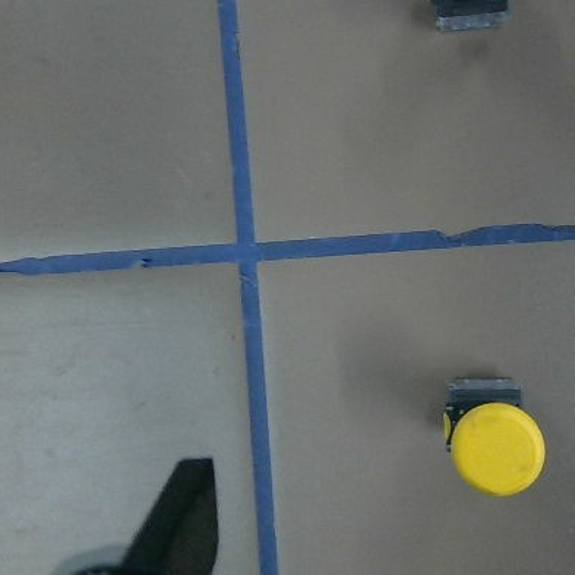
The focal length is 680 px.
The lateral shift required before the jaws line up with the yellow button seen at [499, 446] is 42 mm to the right.
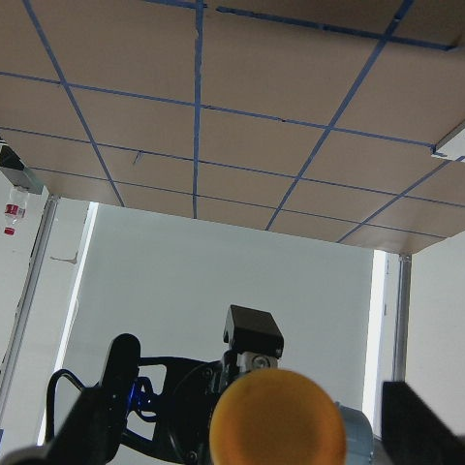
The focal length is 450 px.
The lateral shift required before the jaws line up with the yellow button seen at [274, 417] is 12 mm to the right.
